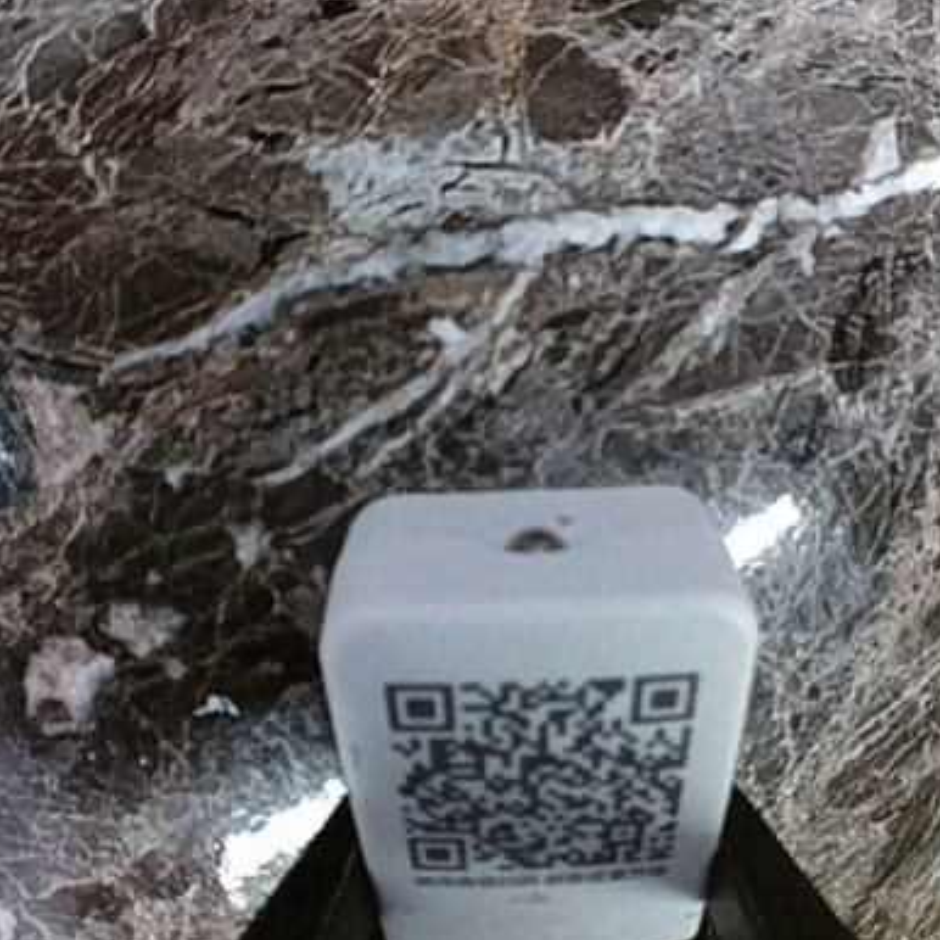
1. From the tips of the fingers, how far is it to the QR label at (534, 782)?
3.1 cm
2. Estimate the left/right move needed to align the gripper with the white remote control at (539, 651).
0.1 cm left
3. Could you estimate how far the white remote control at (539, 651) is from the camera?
6.3 cm
